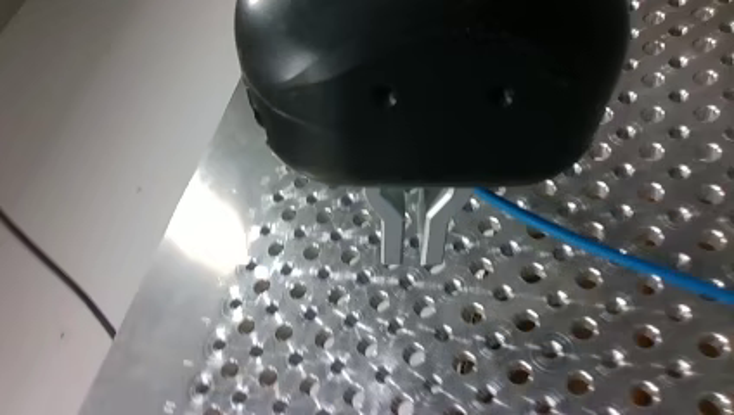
- estimated depth of point x=272, y=168 (cm): 28.4
- point x=279, y=258 z-depth (cm): 25.2
- point x=180, y=51 depth (cm): 171.1
